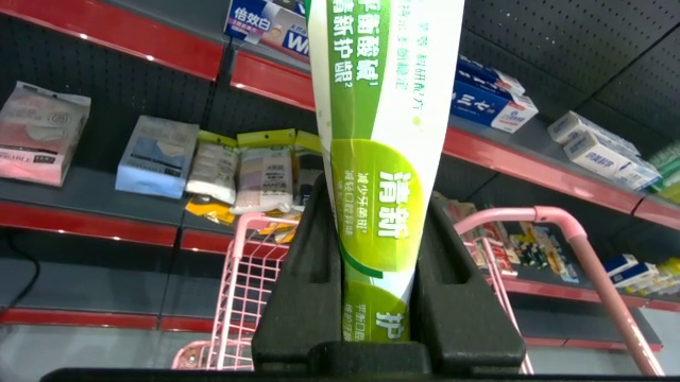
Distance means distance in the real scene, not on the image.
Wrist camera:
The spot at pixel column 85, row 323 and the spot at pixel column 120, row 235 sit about 0.419 metres from each other.
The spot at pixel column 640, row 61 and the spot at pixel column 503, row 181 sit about 0.425 metres from each other.
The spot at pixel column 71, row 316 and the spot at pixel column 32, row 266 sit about 0.158 metres from each other.
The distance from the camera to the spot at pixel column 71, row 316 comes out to 0.880 metres.
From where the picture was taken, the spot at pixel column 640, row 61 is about 0.842 metres away.
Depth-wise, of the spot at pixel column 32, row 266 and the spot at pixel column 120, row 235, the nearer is the spot at pixel column 120, row 235.
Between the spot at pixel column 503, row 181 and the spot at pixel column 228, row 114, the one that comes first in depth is the spot at pixel column 228, row 114.
